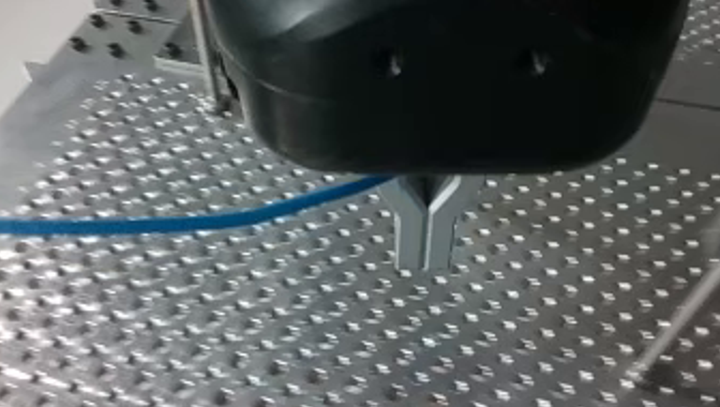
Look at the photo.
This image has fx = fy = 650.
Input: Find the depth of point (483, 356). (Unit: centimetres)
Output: Estimated at 33.1 centimetres.
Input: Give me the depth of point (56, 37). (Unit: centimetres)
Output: Somewhere near 55.4 centimetres.
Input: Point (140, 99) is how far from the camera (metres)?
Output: About 0.455 metres from the camera.
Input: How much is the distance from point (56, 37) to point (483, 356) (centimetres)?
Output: Roughly 44.3 centimetres.
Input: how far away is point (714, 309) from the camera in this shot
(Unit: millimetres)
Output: Roughly 351 millimetres from the viewpoint.
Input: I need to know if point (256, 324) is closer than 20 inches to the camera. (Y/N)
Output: Y
